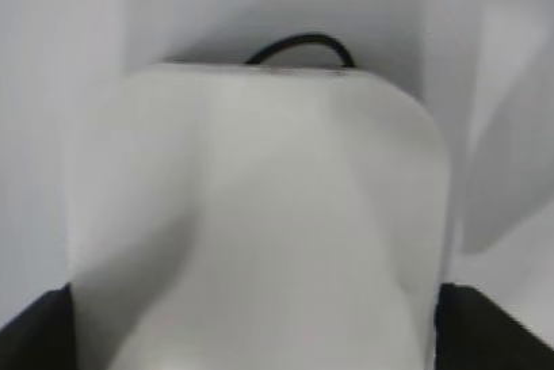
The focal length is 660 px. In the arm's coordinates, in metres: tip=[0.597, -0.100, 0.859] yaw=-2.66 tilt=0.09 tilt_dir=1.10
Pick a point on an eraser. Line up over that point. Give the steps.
Eraser: pixel (260, 297)
Going straight down, the gripper lands at: (256, 331)
Offset right in the picture ≈ 0.002 m
Offset up in the picture ≈ 0.012 m
Picture right, in the arm's axes = (cos(yaw), sin(yaw)) = (cos(-2.66), sin(-2.66)) = (-0.886, -0.463)
Picture up, in the arm's axes = (-sin(yaw), cos(yaw)) = (0.463, -0.886)
Move = offset right × picture right + offset up × picture up = 0.002 × (-0.886, -0.463) + 0.012 × (0.463, -0.886) = (0.004, -0.012) m
Goal = tip + move = (0.597, -0.100) + (0.004, -0.012) = (0.601, -0.112) m
Length of the move = √(0.004² + (-0.012)²) = 0.013 m
Lined up before the move (within 0.02 m)? 0.013 < 0.02, so yes
